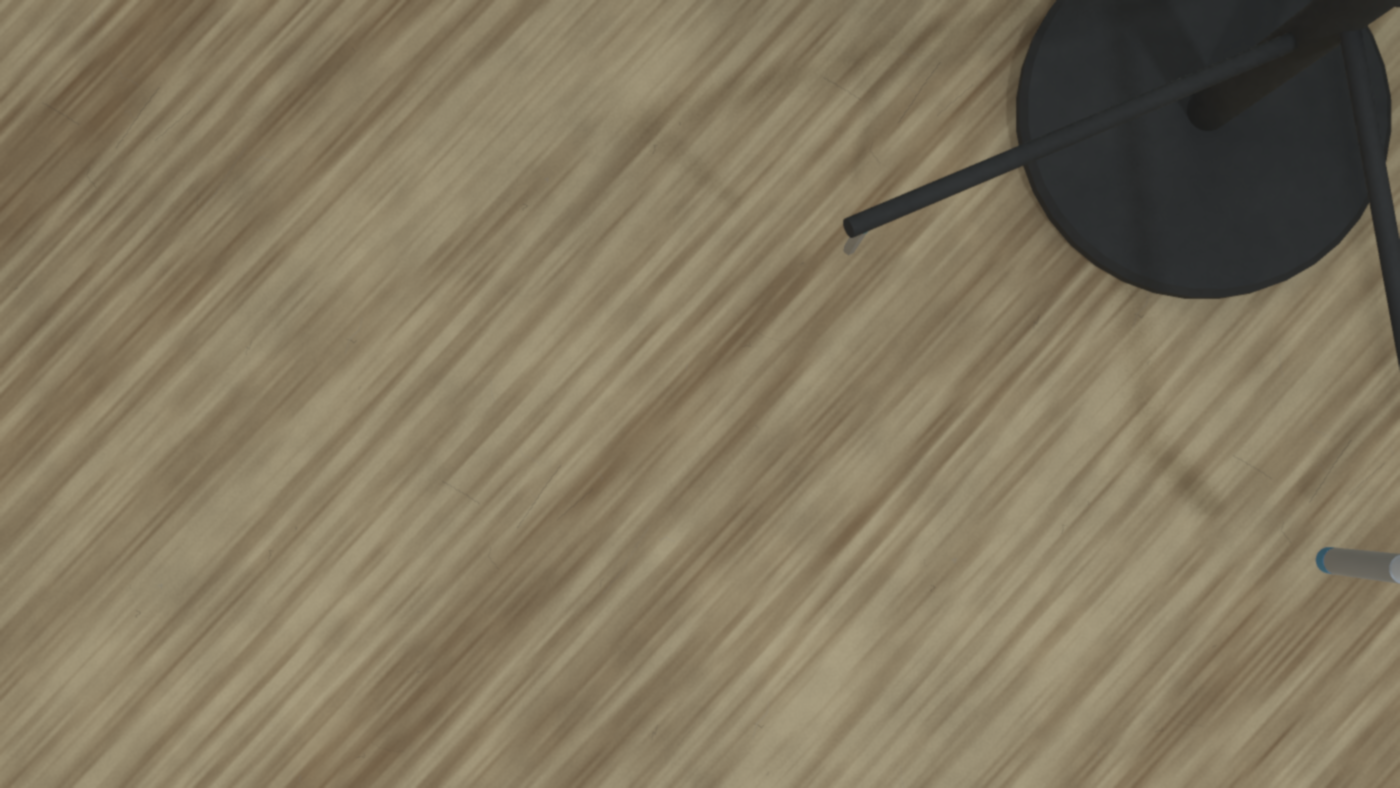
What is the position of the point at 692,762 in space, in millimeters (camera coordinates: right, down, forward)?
(-3, 149, 675)

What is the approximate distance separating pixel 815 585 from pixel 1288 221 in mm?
241

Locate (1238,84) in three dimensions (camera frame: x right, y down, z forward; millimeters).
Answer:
(199, -114, 613)

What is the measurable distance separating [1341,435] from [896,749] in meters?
0.22

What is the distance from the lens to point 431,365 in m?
0.68

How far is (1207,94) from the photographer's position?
25.48 inches

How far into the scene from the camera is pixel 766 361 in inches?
26.91

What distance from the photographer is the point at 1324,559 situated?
0.59 meters

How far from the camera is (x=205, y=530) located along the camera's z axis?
2.230 ft

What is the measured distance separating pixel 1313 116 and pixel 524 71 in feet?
1.06

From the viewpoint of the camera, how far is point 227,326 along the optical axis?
684 mm

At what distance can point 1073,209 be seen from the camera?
0.67m

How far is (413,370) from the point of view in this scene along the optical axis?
2.242 ft

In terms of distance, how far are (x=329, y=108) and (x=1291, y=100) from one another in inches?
15.51

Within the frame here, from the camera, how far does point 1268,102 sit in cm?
67.5

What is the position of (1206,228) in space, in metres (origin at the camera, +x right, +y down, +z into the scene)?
(0.205, -0.067, 0.672)

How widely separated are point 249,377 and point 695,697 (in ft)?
0.74

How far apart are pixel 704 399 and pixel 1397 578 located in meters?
0.27
